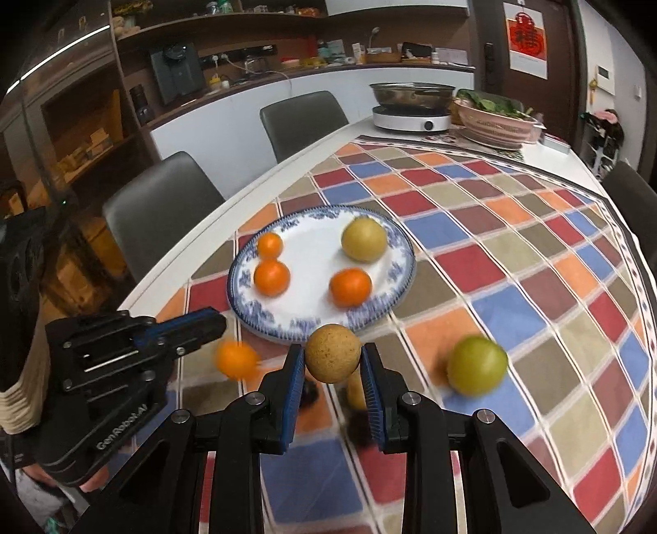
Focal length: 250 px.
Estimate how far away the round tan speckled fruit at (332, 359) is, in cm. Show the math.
Real size ≈ 2.7 cm
Edge pixels: (332, 324), (332, 383)
Apparent size = 383 − 324 = 59 px
Depth = focal length × real size / apparent size = 250 × 2.7 / 59 = 11.4 cm
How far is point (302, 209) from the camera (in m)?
0.364
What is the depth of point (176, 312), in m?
0.286
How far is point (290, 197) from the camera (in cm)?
43.1
